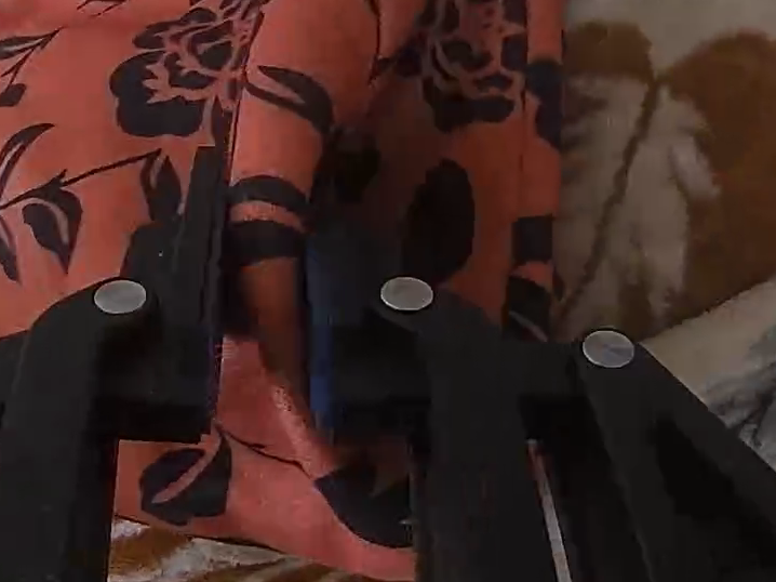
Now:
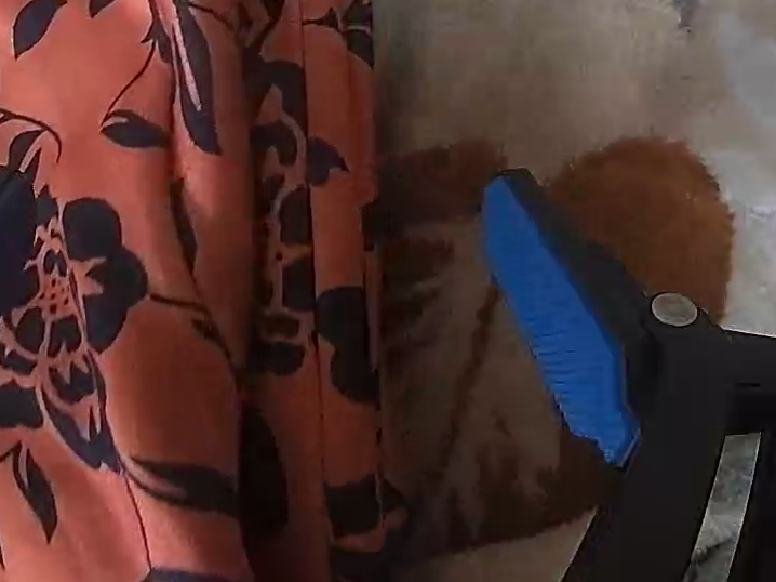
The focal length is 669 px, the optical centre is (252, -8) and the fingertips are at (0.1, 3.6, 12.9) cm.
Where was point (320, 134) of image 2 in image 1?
out of view
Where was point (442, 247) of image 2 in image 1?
[596, 97]
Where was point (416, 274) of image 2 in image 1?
[574, 117]
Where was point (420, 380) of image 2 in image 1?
[573, 201]
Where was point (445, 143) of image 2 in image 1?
[604, 21]
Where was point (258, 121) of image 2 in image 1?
out of view
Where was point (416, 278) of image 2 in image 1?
[573, 120]
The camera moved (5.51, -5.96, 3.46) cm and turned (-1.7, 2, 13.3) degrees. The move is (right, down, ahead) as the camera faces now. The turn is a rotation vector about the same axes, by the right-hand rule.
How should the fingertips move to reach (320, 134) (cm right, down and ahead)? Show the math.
In image 1: out of view, so can't triangulate
Estimated depth ≈ 13.7 cm
Right of the camera = (x - centre x) · depth / focal length = (320 - 252) · 13.7 / 669 = 1.4 cm
Down from the camera = (y - centre y) · depth / focal length = (134 - (-8)) · 13.7 / 669 = 2.9 cm
Offset = (right, down, depth) - fingertips = (1.4, 2.9, 13.7) - (0.1, 3.6, 12.9) = (1.3, -0.7, 0.8) cm
Would the fingertips close on that exact spot? maybe
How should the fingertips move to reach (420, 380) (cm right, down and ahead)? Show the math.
In image 1: (573, 201)
Lens distortion: too large to triangulate
Estimated depth ≈ 13.8 cm
Right of the camera ≈ 4.1 cm
Down from the camera ≈ 9.3 cm
Offset = (right, down, depth) - fingertips = (4.1, 9.3, 13.8) - (0.1, 3.6, 12.9) = (4.0, 5.7, 0.9) cm
Would the fingertips close on that exact spot? no
